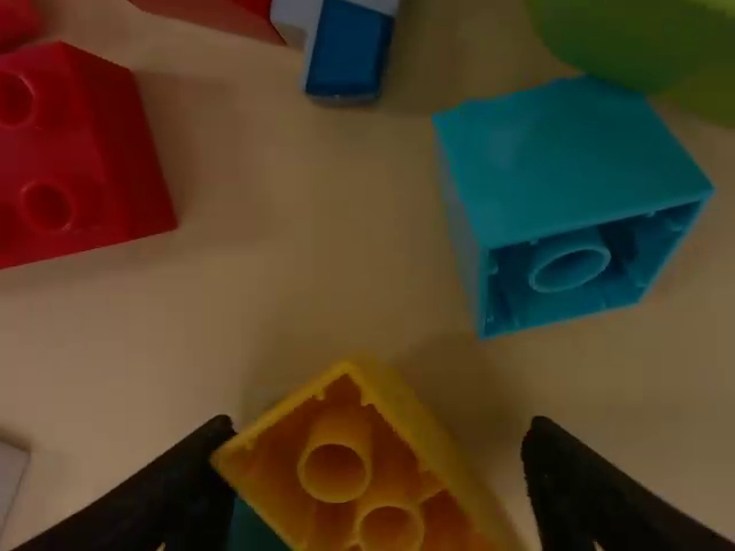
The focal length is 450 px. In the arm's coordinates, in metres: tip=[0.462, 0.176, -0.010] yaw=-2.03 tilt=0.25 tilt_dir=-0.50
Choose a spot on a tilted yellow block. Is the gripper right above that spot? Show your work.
Tilted yellow block: at (396, 454)
Going straight down, the gripper lands at: (379, 442)
Error right in the picture ≈ 0.002 m
Error up in the picture ≈ 0.002 m
Picture right, in the arm's axes = (cos(yaw), sin(yaw)) = (cos(-2.03), sin(-2.03)) = (-0.443, -0.896)
Picture up, in the arm's axes = (-sin(yaw), cos(yaw)) = (0.896, -0.443)
Move = error right · picture right + error up · picture up = 0.002 · (-0.443, -0.896) + 0.002 · (0.896, -0.443) = (0.001, -0.003) m
New position = tip + move = (0.462, 0.176) + (0.001, -0.003) = (0.463, 0.173) m
Length of the move = √(0.001² + (-0.003)²) = 0.003 m
Lined up (within 0.02 m)? 0.003 < 0.02, so yes
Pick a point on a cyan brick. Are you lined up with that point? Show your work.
Cyan brick: at (564, 161)
Going straight down, the gripper lands at: (379, 442)
Error right in the picture ≈ 0.028 m
Error up in the picture ≈ 0.057 m
Picture right, in the arm's axes = (cos(yaw), sin(yaw)) = (cos(-2.03), sin(-2.03)) = (-0.443, -0.896)
Picture up, in the arm's axes = (-sin(yaw), cos(yaw)) = (0.896, -0.443)
Move = error right · picture right + error up · picture up = 0.028 · (-0.443, -0.896) + 0.057 · (0.896, -0.443) = (0.039, -0.050) m
New position = tip + move = (0.462, 0.176) + (0.039, -0.050) = (0.501, 0.126) m
Length of the move = √(0.039² + (-0.050)²) = 0.063 m
Lined up (within 0.02 m)? 0.063 ≥ 0.02, so no
